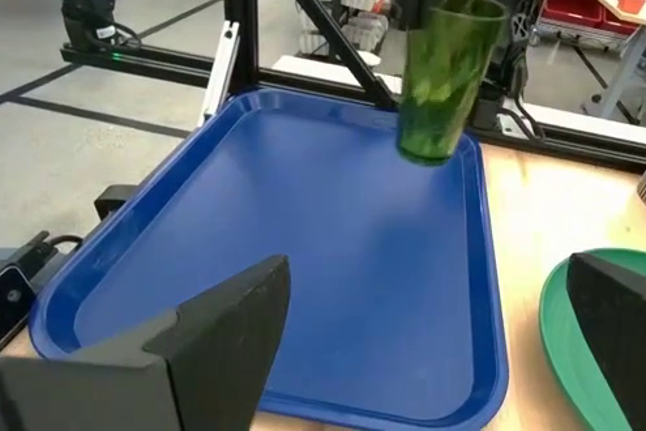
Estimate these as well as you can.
Looking at the image, is the green plate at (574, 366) situated on the gripper's left or right? Right
Is the cup at (453, 45) to the gripper's left or to its right? Right
Would moving the gripper 0.4 m in its pointing direction leave it still before the cup at (453, 45)? (Y/N) N
